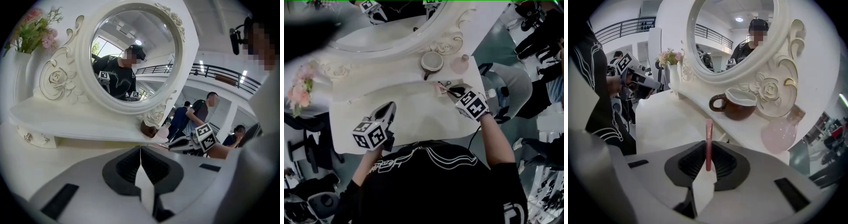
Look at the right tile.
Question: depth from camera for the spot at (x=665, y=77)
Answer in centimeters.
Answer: Somewhere near 113.9 cm.

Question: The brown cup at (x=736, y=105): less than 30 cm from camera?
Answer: Yes.

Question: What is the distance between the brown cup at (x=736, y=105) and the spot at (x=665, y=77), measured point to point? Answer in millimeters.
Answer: It comes to 1521 mm.

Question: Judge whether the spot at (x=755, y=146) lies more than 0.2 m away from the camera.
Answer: No.

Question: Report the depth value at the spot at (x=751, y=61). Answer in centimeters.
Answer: Estimated at 14.5 cm.

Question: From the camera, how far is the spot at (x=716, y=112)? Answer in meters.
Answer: About 0.210 m from the camera.

